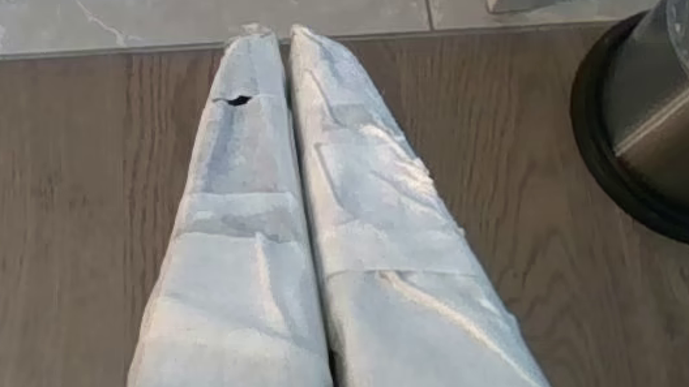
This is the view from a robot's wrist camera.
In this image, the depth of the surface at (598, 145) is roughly 31.4 in.
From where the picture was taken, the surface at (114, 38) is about 31.7 in away.
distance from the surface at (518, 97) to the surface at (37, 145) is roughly 18.0 in
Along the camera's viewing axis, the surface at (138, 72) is 31.3 in out.
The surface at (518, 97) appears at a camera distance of 32.7 in.
